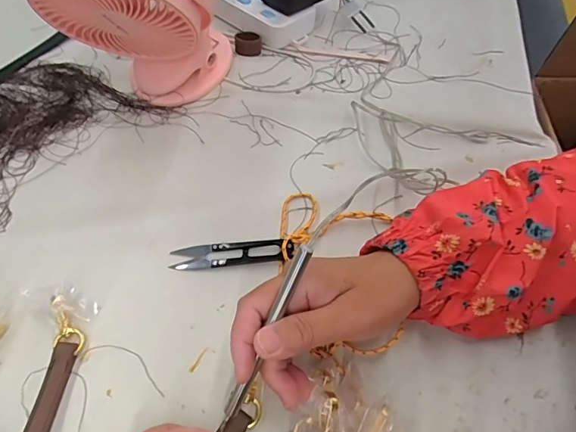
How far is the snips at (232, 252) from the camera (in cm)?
35.9
